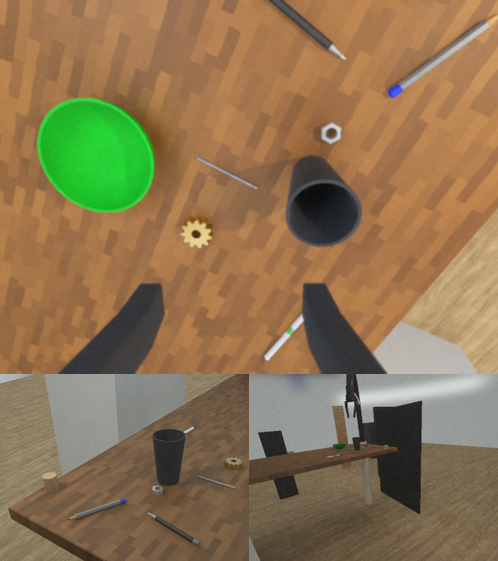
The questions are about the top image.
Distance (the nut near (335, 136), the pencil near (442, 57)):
124 mm.
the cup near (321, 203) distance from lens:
353 mm.
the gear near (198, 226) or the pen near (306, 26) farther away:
The gear.
